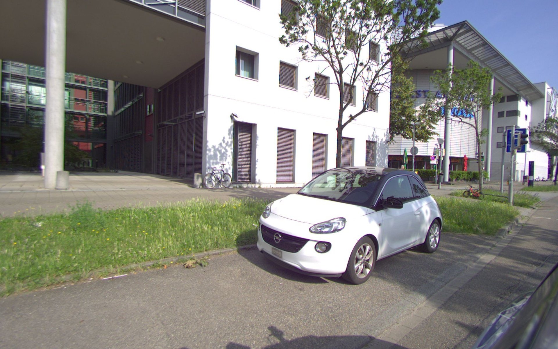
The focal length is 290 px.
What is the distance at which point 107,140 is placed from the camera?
39.9 meters

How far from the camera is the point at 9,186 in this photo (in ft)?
34.5

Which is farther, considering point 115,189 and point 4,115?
point 4,115

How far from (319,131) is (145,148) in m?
17.6

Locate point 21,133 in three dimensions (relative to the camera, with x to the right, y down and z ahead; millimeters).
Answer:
(-19637, -2822, 22288)

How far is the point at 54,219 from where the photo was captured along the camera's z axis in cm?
514

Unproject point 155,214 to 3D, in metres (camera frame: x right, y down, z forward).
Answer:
(-2.38, 0.83, 5.73)

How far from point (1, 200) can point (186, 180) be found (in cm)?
1031

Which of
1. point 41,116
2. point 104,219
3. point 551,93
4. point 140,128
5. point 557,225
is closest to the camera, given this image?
point 104,219

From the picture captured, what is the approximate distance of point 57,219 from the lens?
202 inches

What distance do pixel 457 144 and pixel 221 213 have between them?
47.4 metres

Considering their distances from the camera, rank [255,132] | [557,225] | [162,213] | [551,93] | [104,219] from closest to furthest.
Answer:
[104,219] < [162,213] < [557,225] < [255,132] < [551,93]

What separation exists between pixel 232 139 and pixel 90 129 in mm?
33542

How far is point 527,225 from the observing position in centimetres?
823

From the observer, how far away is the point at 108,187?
37.8ft

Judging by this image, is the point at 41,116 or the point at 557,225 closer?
the point at 557,225

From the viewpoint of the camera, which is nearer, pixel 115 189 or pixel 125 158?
pixel 115 189

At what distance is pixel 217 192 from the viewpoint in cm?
1113

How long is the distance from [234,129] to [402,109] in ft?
61.1

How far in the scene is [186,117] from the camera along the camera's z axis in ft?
61.9

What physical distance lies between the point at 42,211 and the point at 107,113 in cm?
3983

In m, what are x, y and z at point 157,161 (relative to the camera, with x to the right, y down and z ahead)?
(-9.80, -0.79, 24.05)

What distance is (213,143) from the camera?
13.1 metres
